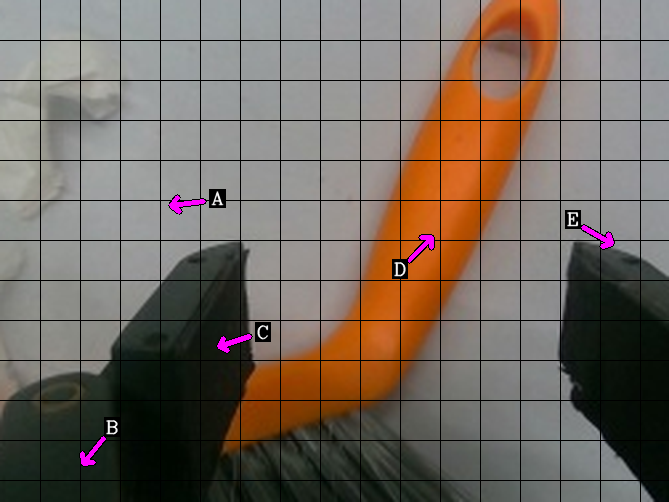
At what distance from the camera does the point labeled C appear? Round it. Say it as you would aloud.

Three inches.

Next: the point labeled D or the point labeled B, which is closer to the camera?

The point labeled B.

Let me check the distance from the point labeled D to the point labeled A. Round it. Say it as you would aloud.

Three inches.

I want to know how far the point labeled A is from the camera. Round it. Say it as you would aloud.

Six inches.

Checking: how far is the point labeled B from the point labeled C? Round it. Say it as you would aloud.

One inch.

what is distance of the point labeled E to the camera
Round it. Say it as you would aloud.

Six inches.

